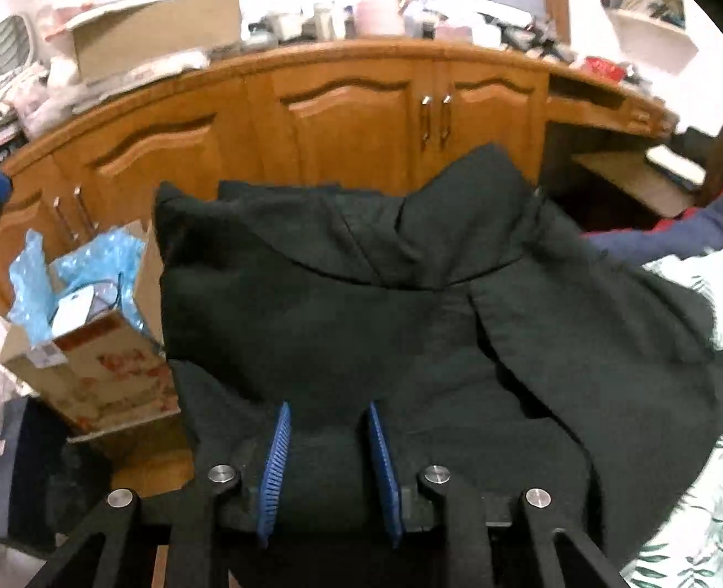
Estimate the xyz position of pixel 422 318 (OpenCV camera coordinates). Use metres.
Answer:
(0.024, 0.010, 0.133)

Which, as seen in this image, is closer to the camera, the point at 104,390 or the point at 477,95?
the point at 104,390

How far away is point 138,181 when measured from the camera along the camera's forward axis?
50.4 cm

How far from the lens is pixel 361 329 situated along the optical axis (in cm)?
12.6

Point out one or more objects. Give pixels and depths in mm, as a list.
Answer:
- orange-brown wooden cabinets [353,118]: 610 mm
- large dark fabric garment [391,311]: 131 mm

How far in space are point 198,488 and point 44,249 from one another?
0.743 meters

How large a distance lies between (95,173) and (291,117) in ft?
1.253

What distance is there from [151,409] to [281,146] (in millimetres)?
554

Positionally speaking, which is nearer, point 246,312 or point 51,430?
point 246,312

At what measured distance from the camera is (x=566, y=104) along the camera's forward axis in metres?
0.754

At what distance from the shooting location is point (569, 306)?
14.0cm

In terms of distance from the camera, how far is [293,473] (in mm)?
88

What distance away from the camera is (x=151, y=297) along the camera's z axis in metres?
0.457

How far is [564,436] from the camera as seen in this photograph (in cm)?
9.7

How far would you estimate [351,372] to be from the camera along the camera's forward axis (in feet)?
0.388

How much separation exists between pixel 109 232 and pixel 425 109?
0.695 meters

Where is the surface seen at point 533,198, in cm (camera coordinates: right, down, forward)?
(9.9, -5.6, 17.1)

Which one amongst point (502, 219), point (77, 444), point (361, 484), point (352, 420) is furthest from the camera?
point (77, 444)
